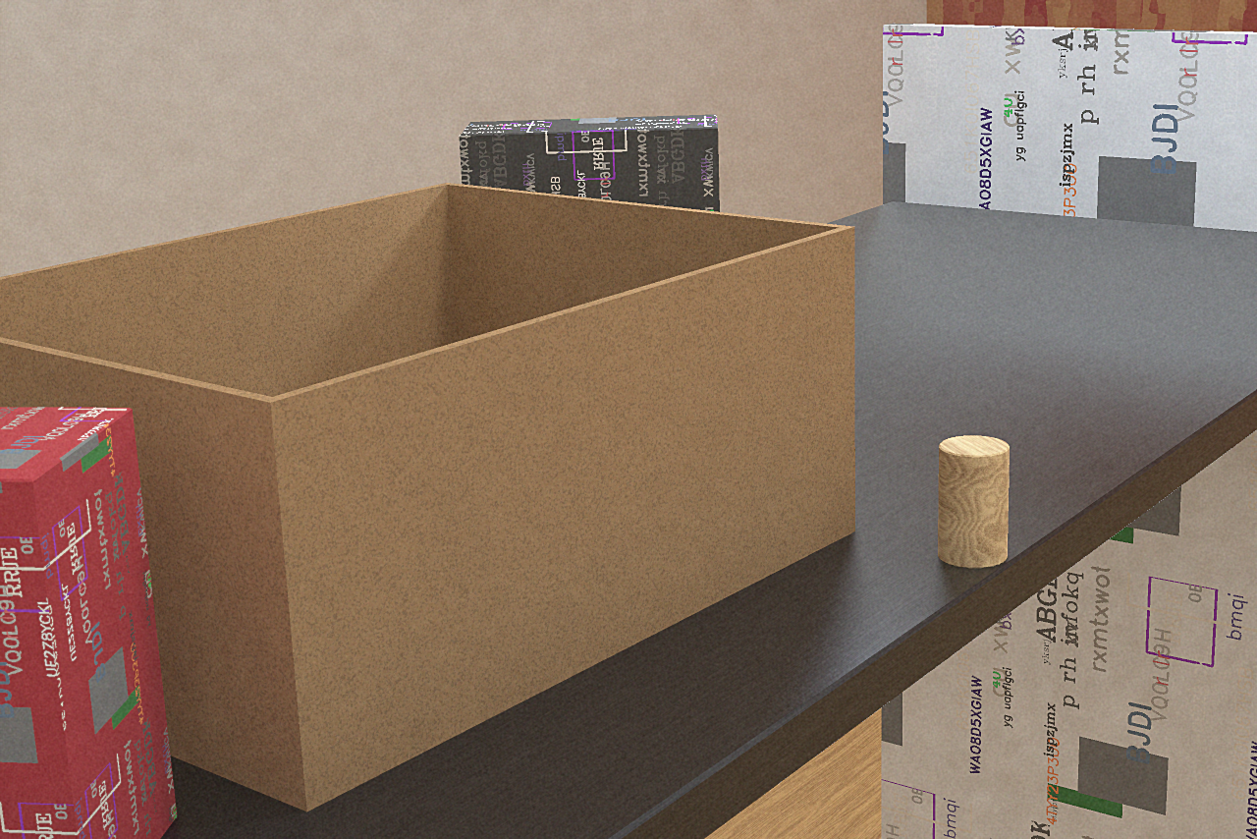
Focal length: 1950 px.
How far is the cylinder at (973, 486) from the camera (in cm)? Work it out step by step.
Real span ≈ 6.8 cm
Endpoints: (972, 567), (974, 435)
Span in the image = sqrt((974 - 972)^2 + (567 - 435)^2) = 132 px
Depth = focal length * real span / span in the image = 1950 * 6.8 / 132 = 100.5 cm
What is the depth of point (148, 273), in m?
1.038
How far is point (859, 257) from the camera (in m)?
1.778
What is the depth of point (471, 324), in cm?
121.8
